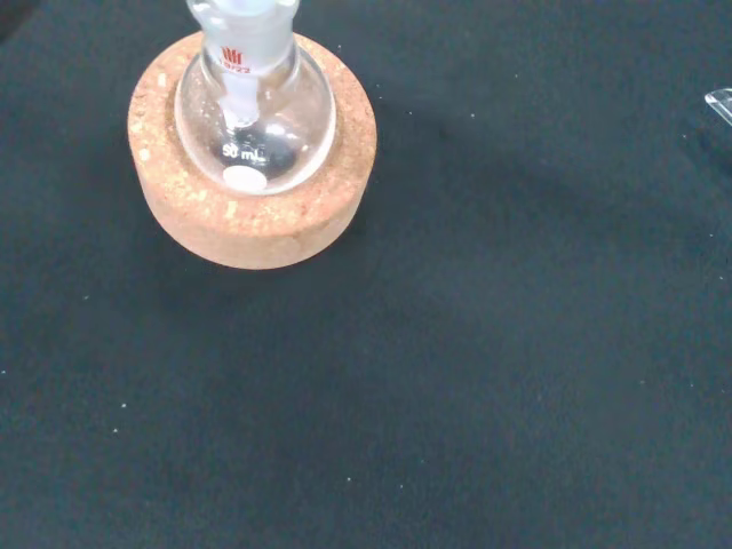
[INFO] small round-bottom flask (x, y): (257, 127)
